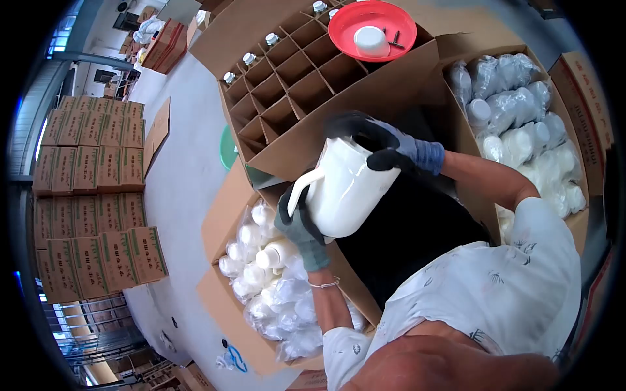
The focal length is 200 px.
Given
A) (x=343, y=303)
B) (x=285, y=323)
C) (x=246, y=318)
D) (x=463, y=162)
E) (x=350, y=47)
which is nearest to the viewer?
(x=463, y=162)

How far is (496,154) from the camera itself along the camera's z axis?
36.9cm

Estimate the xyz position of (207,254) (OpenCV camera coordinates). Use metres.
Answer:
(-0.579, 0.329, 0.951)

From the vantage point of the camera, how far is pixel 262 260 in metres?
0.757

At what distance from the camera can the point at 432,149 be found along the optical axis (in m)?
0.255

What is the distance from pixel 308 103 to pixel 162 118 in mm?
2486

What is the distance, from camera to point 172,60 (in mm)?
1879

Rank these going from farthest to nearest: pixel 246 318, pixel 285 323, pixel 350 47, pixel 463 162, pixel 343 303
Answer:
pixel 246 318 > pixel 285 323 > pixel 350 47 > pixel 343 303 > pixel 463 162

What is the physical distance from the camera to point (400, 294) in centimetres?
36.3

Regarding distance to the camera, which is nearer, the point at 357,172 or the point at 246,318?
the point at 357,172

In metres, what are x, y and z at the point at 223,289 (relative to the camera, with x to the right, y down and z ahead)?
(-0.471, 0.500, 0.889)

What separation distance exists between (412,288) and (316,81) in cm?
61.9

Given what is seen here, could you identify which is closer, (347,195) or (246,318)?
(347,195)

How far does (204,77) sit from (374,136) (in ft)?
6.211

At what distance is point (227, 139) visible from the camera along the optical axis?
3.570 feet

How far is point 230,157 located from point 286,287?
81.5cm

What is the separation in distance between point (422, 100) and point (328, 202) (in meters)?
0.565

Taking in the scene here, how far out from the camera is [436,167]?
26.2 centimetres

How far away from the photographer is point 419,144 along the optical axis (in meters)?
0.265

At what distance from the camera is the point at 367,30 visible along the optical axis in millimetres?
343

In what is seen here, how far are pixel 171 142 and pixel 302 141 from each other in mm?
1963

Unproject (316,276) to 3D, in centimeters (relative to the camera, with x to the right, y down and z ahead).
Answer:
(0.5, 15.0, 34.3)

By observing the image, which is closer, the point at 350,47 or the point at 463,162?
the point at 463,162
